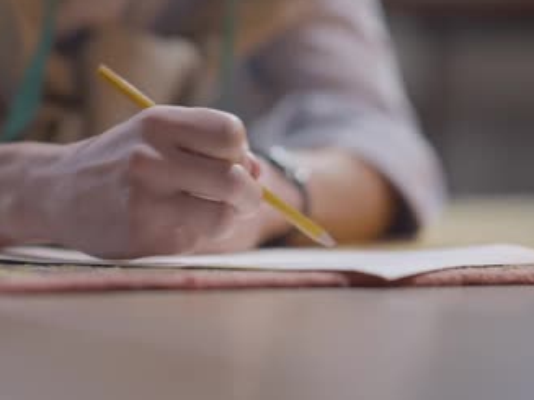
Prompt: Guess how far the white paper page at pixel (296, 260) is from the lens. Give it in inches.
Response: The distance between the lens and the white paper page at pixel (296, 260) is 35.0 in.

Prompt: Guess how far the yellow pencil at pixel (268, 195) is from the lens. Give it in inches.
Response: The distance between the lens and the yellow pencil at pixel (268, 195) is 35.0 in.

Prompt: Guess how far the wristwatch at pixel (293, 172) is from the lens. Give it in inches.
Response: The distance between the lens and the wristwatch at pixel (293, 172) is 43.2 in.

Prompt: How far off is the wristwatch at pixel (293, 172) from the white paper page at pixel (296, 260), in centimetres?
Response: The real-world distance between the white paper page at pixel (296, 260) and the wristwatch at pixel (293, 172) is approximately 21.4 cm.

